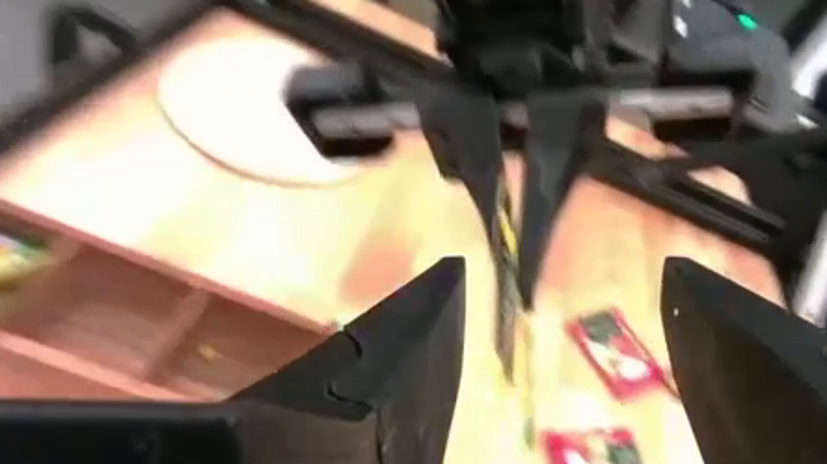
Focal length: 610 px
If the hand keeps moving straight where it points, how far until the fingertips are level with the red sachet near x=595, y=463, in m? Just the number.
0.235
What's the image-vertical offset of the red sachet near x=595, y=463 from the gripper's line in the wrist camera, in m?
down by 0.279
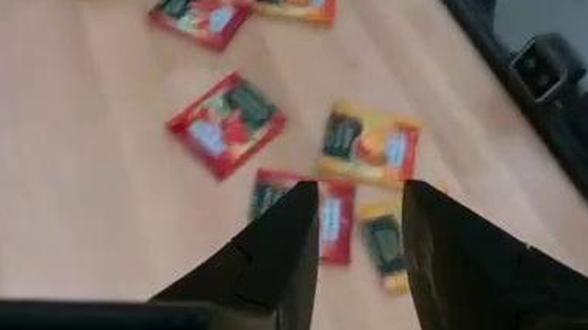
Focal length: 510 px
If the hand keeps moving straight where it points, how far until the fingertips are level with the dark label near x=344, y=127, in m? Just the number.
0.292
